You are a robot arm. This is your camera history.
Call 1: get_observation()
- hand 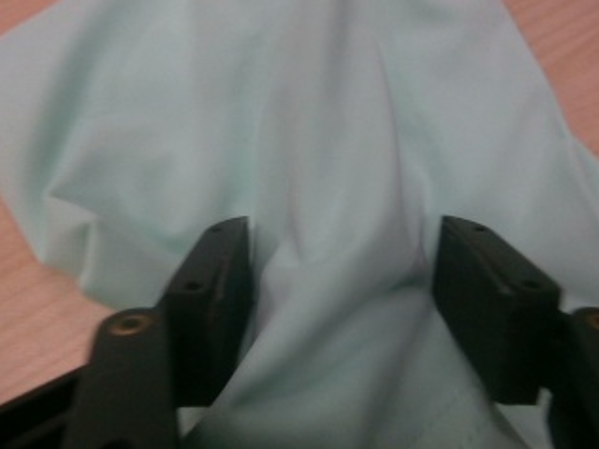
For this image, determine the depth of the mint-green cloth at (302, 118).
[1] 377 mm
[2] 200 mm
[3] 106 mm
[3]
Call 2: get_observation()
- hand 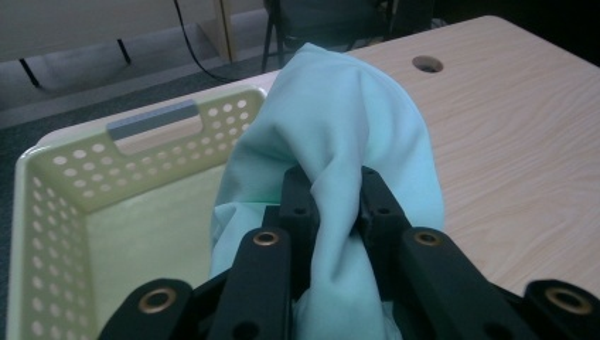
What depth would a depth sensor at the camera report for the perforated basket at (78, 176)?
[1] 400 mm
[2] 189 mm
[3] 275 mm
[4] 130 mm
[3]
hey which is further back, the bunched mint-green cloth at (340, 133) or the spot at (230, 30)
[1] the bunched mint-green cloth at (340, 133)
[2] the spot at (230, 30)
[2]
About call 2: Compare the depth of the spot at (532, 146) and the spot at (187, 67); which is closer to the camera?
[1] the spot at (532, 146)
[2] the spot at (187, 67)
[1]
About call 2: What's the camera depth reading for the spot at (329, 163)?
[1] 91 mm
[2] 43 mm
[1]
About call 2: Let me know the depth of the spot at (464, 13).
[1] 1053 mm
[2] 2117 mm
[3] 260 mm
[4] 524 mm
[1]
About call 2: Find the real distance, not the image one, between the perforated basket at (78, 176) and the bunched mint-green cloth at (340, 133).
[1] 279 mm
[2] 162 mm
[1]
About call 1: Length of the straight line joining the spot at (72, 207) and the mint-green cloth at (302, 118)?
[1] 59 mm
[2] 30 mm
[1]
